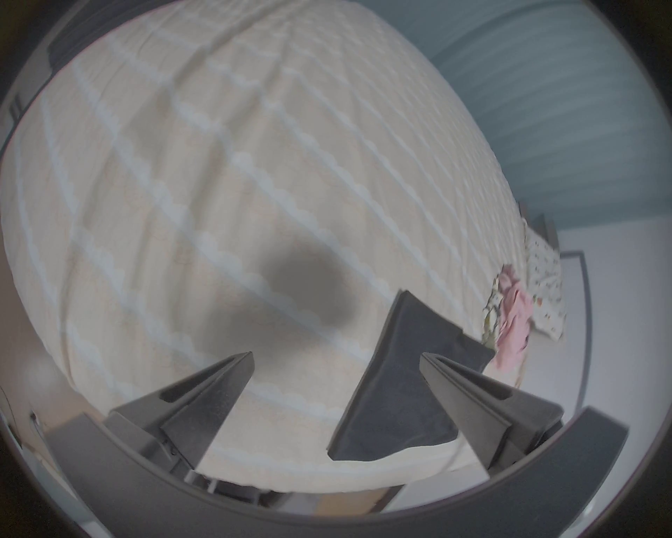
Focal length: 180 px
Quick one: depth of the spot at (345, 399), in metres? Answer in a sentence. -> The spot at (345, 399) lies at roughly 0.177 metres from the camera.
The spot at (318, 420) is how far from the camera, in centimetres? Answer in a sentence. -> From where the picture was taken, the spot at (318, 420) is about 15.9 centimetres away.
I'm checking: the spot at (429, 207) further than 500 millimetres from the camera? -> No
